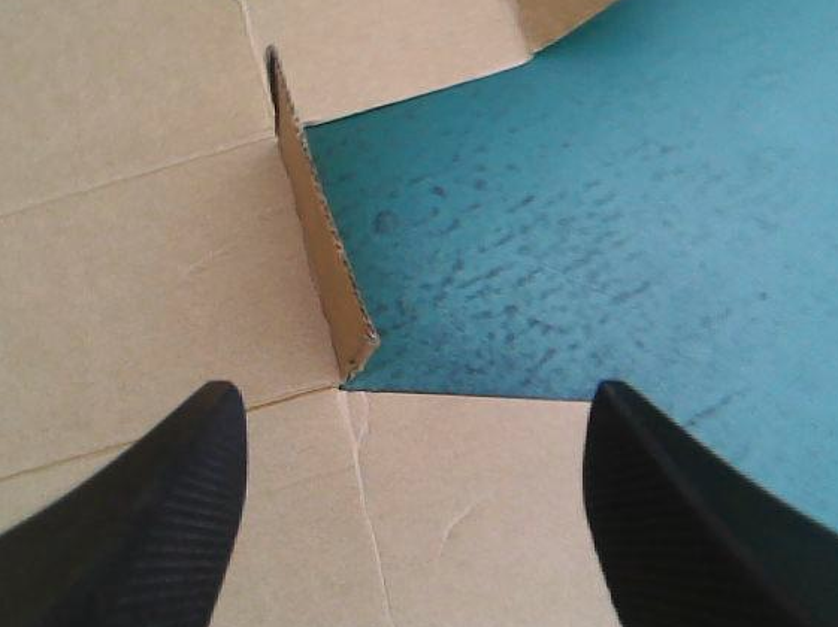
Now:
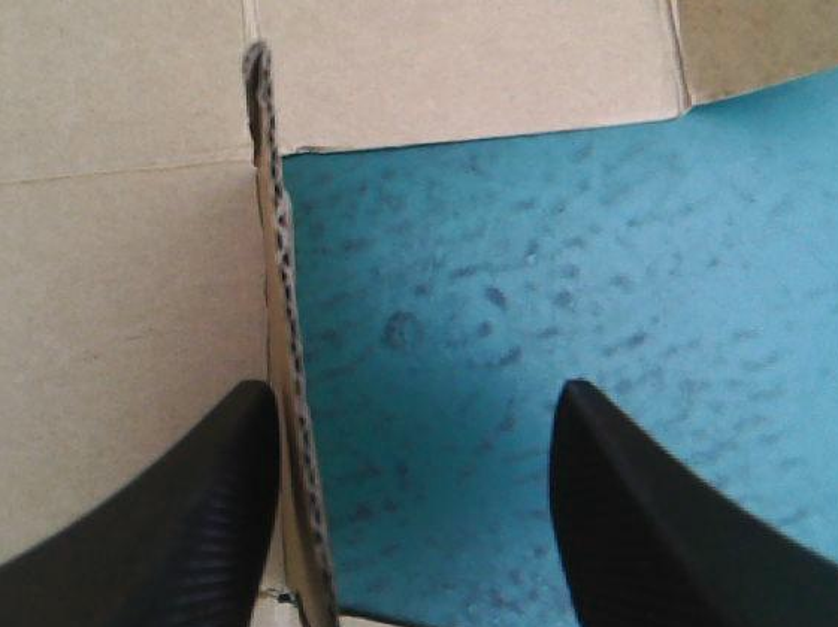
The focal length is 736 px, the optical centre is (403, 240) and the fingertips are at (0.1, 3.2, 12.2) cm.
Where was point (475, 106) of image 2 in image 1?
[403, 79]
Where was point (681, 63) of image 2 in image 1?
[521, 29]
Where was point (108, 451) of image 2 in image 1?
[221, 322]
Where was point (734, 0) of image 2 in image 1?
out of view
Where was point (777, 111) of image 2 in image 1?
[589, 46]
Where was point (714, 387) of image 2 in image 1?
[579, 219]
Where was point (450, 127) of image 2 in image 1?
[390, 94]
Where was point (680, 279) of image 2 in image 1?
[547, 159]
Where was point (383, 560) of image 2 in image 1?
[398, 358]
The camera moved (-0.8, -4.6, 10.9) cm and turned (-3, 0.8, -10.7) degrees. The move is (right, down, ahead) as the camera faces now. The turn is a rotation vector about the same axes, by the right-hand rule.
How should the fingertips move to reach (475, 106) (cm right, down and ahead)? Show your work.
In image 1: (403, 79)
Lens distortion: small
With the camera's turn undone = (403, 79) rotated by (3, -0.8, 10.7) degrees = (427, 40)
Disparity in y = 40 - 106 = -66 px
Pixels from centre = 40 - 240 = -200 px
Depth = (focal length * move down - pixels from centre * move ahead) / disparity = (736 * (-4.6) - (-200) * 10.9) / (-66) = (-3385.6 - (-2180)) / (-66) = -1205.6 / (-66) = 18.3 cm
Right of the camera = (x - centre x) * depth / focal length = (475 - 403) * 18.3 / 736 = 1.8 cm
Down from the camera = (y - centre y) * depth / focal length = (106 - 240) * 18.3 / 736 = -3.3 cm
Offset = (right, down, depth) - fingertips = (1.8, -3.3, 18.3) - (0.1, 3.2, 12.2) = (1.7, -6.5, 6.1) cm
Between the fingers? no
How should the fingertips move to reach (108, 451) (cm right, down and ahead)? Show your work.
In image 1: (221, 322)
Lens distortion: small
With the camera's turn undone = (221, 322) rotated by (3, -0.8, 10.7) degrees = (202, 248)
Disparity in y = 248 - 451 = -203 px
Pixels from centre = 248 - 240 = 8 px
Depth = (focal length * move down - pixels from centre * move ahead) / disparity = (736 * (-4.6) - 8 * 10.9) / (-203) = (-3385.6 - 87.2) / (-203) = -3472.8 / (-203) = 17.1 cm
Right of the camera = (x - centre x) * depth / focal length = (108 - 403) * 17.1 / 736 = -6.9 cm
Down from the camera = (y - centre y) * depth / focal length = (451 - 240) * 17.1 / 736 = 4.9 cm
Offset = (right, down, depth) - fingertips = (-6.9, 4.9, 17.1) - (0.1, 3.2, 12.2) = (-7.0, 1.7, 4.9) cm
Between the fingers? no
